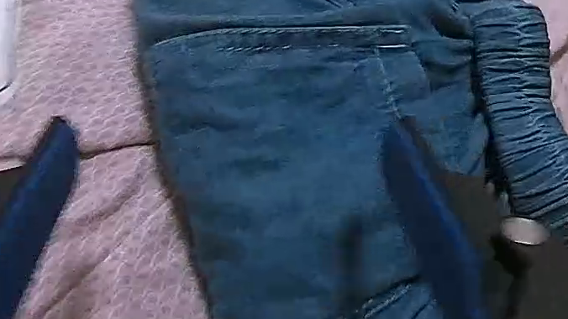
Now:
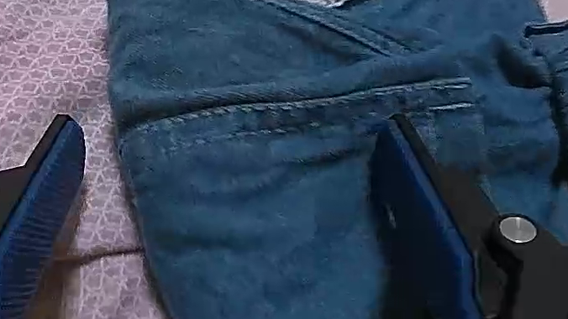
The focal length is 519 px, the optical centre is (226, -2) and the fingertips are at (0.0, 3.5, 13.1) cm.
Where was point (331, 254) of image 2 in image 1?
[293, 139]
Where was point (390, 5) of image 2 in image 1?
out of view
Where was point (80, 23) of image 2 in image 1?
out of view
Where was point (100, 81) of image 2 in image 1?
[124, 21]
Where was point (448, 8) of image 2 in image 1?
out of view
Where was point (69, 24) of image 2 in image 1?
out of view
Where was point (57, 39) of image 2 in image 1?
out of view
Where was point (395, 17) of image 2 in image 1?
out of view
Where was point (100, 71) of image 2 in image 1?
[123, 15]
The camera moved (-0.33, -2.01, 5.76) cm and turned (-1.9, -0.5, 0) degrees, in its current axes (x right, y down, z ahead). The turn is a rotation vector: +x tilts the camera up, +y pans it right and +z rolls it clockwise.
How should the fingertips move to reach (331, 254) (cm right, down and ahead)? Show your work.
Match in image 1: (293, 139)
Lens distortion: too large to triangulate
Depth ≈ 10.5 cm
Right of the camera ≈ 2.4 cm
Down from the camera ≈ 5.8 cm
From the fingertips = (right, down, depth) - fingertips = (2.4, 5.8, 10.5) - (0.0, 3.5, 13.1) = (2.4, 2.3, -2.6) cm
Between the fingers? maybe
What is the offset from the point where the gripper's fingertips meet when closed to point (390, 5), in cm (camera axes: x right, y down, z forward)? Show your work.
Match in image 1: out of view, so can't triangulate
Depth ≈ 16.8 cm
Right of the camera ≈ 5.5 cm
Down from the camera ≈ 0.3 cm
From the fingertips = (right, down, depth) - fingertips = (5.5, 0.3, 16.8) - (0.0, 3.5, 13.1) = (5.5, -3.2, 3.7) cm
Between the fingers? no
